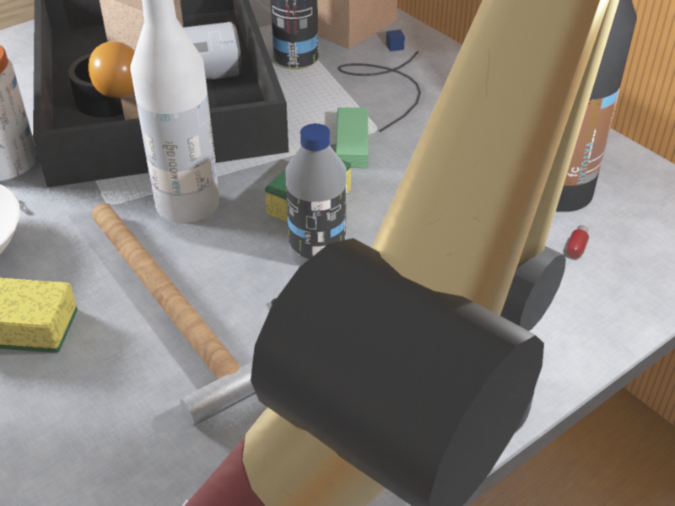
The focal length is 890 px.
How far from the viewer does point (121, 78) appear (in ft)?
3.62

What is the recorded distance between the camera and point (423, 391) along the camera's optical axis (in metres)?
0.28

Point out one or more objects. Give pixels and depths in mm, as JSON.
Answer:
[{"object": "bottle", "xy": [315, 195], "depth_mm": 909}, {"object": "hammer", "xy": [185, 320], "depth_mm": 890}]

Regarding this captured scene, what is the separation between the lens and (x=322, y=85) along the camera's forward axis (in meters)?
1.26

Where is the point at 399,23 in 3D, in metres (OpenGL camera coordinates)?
(0.096, 0.358, -1.389)

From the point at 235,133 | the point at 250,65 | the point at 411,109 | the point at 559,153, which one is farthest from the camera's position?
the point at 250,65

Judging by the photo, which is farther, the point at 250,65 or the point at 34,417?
the point at 250,65

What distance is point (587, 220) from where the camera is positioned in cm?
104.0

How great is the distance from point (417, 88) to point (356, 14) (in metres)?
0.16

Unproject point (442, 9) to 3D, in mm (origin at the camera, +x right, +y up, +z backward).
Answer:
(187, 433, -1590)

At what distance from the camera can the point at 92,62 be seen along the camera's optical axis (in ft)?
3.63

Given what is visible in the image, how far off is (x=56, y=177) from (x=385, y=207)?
0.40 m

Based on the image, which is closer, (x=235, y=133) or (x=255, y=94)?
(x=235, y=133)

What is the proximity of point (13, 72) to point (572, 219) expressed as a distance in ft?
2.21

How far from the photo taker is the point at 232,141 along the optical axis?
3.631ft

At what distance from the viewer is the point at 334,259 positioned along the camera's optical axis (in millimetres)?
312

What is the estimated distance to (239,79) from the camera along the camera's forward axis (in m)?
1.26

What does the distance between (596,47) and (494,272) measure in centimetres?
33.8
